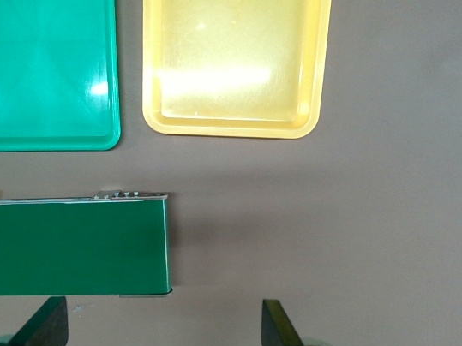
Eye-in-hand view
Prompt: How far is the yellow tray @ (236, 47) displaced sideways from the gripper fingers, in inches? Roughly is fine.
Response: About 3 in right.

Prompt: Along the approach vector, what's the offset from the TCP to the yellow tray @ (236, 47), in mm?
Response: That'd be 367 mm.

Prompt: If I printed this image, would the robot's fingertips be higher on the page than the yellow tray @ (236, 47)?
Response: No.

